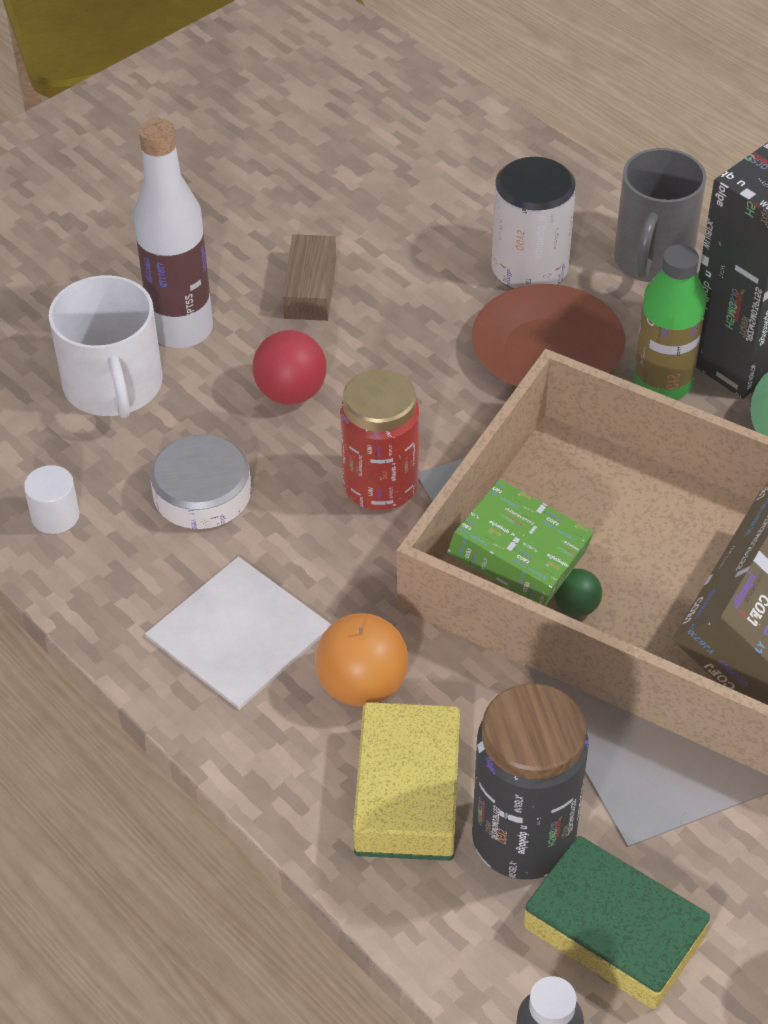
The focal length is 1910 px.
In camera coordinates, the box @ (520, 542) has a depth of 5.0ft.
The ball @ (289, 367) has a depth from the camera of 5.5ft.
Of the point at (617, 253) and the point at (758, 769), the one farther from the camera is the point at (617, 253).
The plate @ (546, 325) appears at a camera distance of 5.8ft.
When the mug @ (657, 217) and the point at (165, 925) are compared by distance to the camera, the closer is the mug @ (657, 217).
